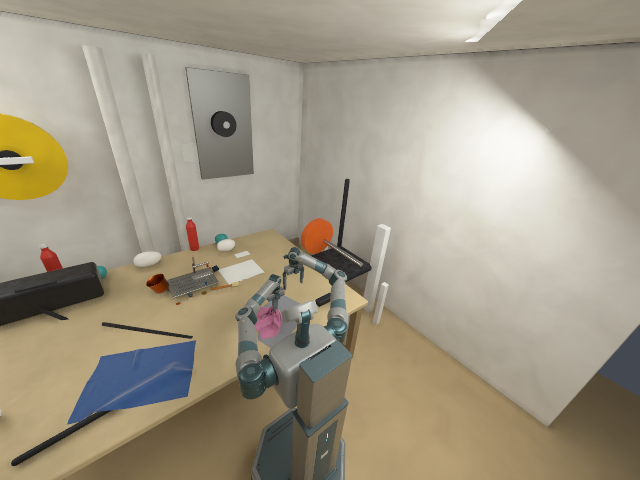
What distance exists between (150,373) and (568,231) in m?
2.728

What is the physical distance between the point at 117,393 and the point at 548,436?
9.892ft

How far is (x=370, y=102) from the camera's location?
8.693ft

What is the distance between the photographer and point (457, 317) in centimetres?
248.4

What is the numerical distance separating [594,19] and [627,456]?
291.7 centimetres

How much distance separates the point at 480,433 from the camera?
79.99 inches

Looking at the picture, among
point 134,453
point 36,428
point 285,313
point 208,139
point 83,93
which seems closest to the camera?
point 285,313

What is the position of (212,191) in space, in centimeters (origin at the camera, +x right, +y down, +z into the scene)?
(-131.4, -59.3, 321.7)

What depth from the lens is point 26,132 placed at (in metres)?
2.000

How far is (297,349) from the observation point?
1165 mm

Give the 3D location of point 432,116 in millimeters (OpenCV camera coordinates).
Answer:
(943, -1036, 2208)

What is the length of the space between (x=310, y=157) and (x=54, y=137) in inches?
100.16

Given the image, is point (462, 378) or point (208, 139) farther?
point (208, 139)

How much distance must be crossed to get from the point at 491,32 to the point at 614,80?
72.2 cm

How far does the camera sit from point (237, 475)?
5.591 ft

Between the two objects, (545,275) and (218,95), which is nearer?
(545,275)

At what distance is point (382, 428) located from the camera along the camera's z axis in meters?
2.013

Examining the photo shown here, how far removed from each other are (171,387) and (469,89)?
2.773 meters

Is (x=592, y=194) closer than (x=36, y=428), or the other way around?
(x=36, y=428)

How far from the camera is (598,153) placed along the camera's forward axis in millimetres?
1526

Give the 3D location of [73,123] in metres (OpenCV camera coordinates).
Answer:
(-2.098, -0.992, 2.241)

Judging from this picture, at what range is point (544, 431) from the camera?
2079 mm

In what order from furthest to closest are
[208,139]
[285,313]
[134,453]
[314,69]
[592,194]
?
[314,69] > [208,139] > [134,453] > [592,194] > [285,313]
